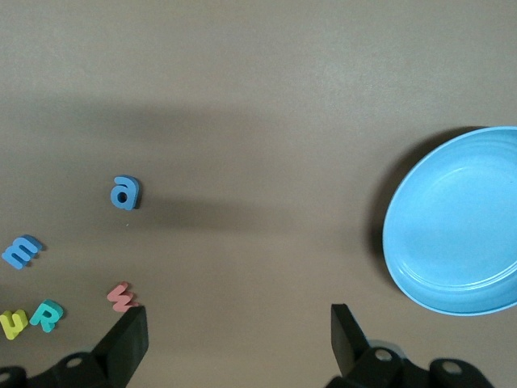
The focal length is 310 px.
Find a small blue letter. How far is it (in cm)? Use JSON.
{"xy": [124, 193], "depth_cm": 31.5}
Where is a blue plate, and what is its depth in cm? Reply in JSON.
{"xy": [449, 234], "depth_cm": 32.7}
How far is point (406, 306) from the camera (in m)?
0.355
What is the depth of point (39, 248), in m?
0.327
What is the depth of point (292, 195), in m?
0.317
